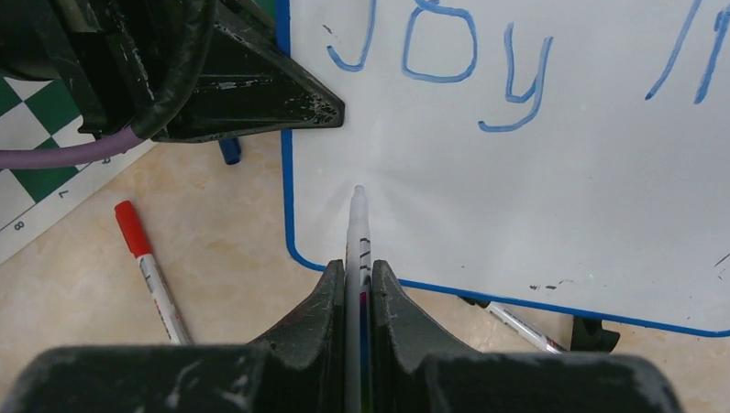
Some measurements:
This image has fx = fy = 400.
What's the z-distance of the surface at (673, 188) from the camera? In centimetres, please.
19.0 cm
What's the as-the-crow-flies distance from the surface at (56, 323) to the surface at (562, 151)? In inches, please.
13.4 in
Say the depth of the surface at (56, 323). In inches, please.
10.9 in
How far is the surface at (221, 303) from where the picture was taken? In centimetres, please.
27.9 cm
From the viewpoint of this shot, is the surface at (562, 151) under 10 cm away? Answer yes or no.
No
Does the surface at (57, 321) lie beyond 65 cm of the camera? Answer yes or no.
No
